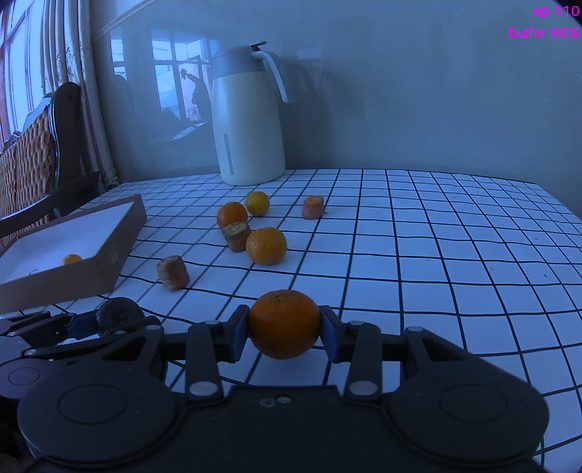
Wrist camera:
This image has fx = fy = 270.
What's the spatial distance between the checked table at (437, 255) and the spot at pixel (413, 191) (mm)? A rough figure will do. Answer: 188 mm
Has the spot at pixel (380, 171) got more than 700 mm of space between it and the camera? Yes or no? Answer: No
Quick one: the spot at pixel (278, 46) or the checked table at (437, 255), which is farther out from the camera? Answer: The spot at pixel (278, 46)
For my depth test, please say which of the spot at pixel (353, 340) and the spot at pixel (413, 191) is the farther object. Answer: The spot at pixel (413, 191)
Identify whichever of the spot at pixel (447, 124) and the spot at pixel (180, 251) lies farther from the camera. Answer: The spot at pixel (447, 124)
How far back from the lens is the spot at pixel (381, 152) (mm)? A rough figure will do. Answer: 527 mm
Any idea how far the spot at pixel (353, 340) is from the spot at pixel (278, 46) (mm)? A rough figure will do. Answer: 601 mm
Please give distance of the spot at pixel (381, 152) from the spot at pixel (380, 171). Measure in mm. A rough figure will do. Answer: 54 mm
